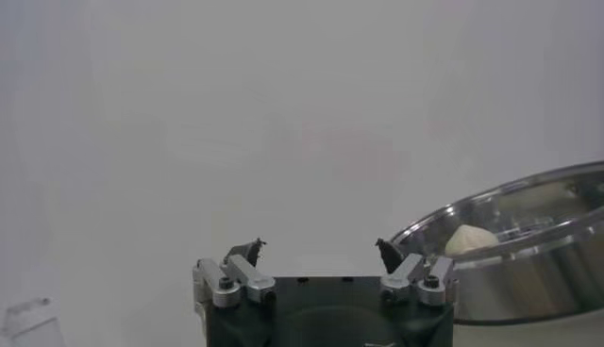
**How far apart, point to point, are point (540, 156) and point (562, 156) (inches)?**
That's roughly 1.8 inches.

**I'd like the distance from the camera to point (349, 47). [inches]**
Point (349, 47) sits about 25.7 inches away.

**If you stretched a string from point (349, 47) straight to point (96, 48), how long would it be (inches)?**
Approximately 20.3 inches.

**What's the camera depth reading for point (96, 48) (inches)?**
The depth is 24.4 inches.

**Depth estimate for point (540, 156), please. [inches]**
Roughly 26.5 inches from the viewpoint.

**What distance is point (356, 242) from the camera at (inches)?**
I'd say 26.6 inches.

